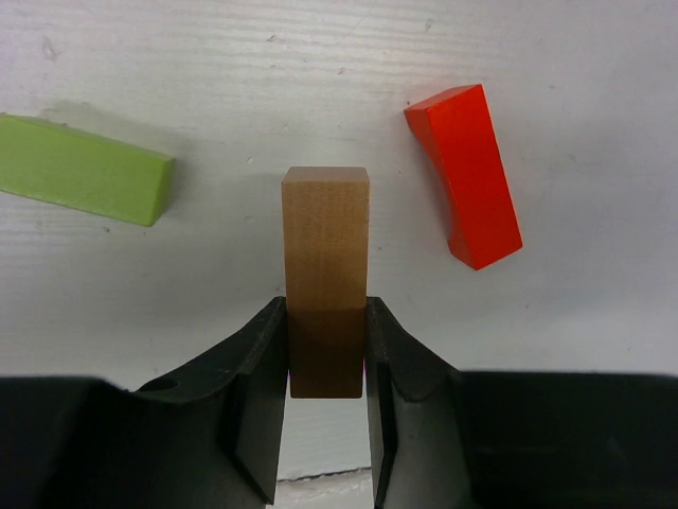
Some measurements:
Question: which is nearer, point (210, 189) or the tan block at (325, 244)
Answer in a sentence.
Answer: The tan block at (325, 244) is closest.

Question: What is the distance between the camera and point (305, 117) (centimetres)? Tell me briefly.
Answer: About 17.1cm from the camera.

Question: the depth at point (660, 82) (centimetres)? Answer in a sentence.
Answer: The camera is 20.8cm from point (660, 82).

